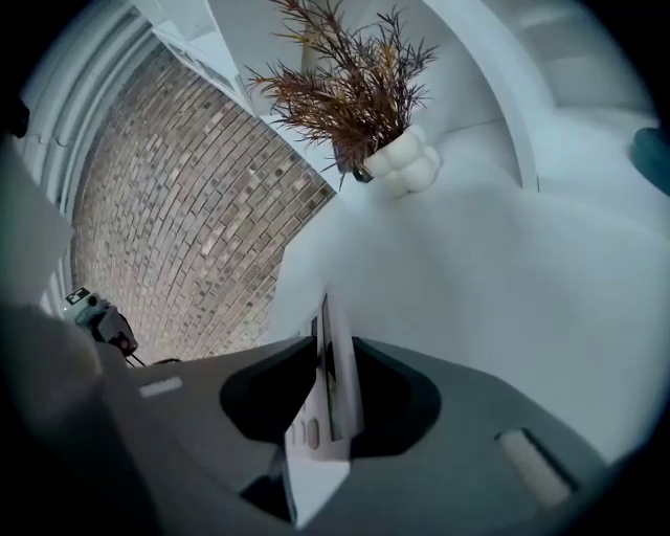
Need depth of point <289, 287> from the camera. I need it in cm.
That's 34.6 cm.
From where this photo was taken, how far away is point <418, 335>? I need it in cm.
About 9.2 cm.
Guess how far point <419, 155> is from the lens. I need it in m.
0.169 m.
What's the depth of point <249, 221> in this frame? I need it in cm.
Depth: 77.6 cm.
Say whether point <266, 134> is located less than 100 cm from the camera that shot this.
yes
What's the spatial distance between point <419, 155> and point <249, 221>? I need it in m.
That's roughly 0.839 m.
